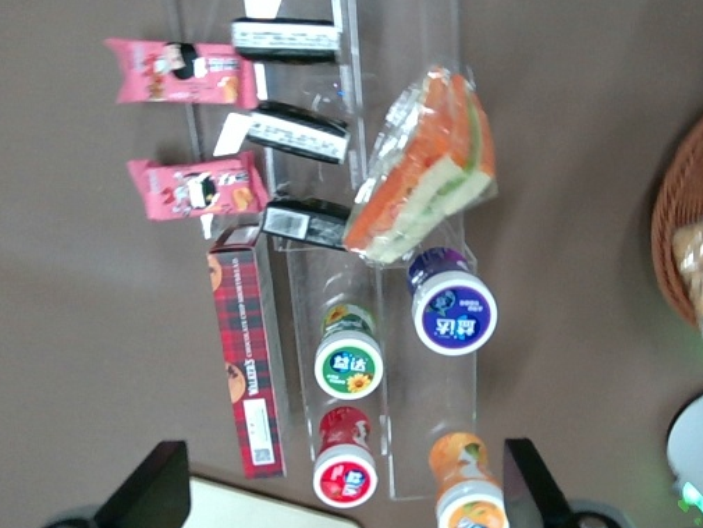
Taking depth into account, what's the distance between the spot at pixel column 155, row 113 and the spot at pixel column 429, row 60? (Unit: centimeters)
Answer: 27.4cm
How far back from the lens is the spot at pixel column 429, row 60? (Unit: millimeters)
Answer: 514mm
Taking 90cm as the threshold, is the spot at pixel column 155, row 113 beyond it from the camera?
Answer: no
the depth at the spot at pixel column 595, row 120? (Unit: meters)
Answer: 0.527m
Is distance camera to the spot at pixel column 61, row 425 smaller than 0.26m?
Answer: no
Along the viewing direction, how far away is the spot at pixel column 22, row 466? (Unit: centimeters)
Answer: 67.5cm
